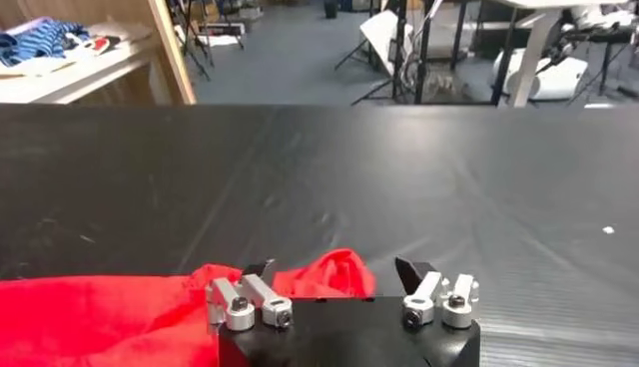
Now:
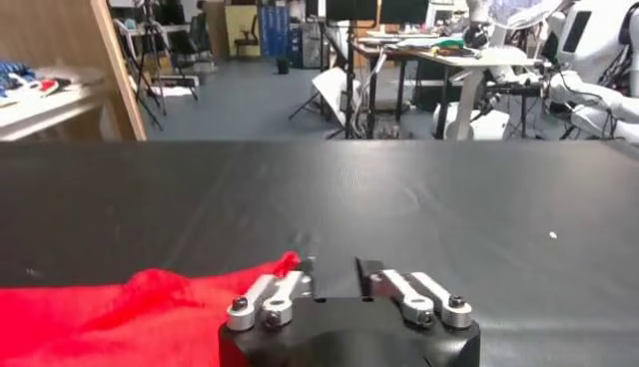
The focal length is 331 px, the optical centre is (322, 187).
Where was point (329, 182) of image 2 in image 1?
[362, 155]
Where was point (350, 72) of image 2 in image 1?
[402, 17]
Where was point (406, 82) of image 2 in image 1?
[466, 25]
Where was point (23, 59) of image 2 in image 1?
[80, 16]
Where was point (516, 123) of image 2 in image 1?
[595, 72]
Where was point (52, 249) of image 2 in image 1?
[100, 217]
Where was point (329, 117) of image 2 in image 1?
[378, 66]
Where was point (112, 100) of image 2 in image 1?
[158, 56]
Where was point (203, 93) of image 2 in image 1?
[249, 41]
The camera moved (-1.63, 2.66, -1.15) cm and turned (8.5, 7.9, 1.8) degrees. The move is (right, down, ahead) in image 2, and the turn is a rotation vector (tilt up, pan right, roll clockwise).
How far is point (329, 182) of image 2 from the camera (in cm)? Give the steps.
In image 1: (362, 155)
Lens distortion: small
With the camera's turn undone = (362, 155) rotated by (-8.5, -7.9, -1.8) degrees = (316, 204)
Shift in y = 204 − 182 = 22 px
Pixels from centre = 204 − 187 = 17 px
Depth = (focal length × move down − pixels from centre × move ahead) / shift = (331 × 2.66 − 17 × (-1.15)) / 22 = (880.46 − (-19.55)) / 22 = 900.01 / 22 = 40.9 cm
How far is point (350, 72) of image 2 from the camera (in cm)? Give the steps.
In image 1: (402, 17)
Lens distortion: small
With the camera's turn undone = (402, 17) rotated by (-8.5, -7.9, -1.8) degrees = (347, 76)
Shift in y = 76 − 72 = 4 px, too small to triangulate
Depth by eye ≈ 209.2 cm
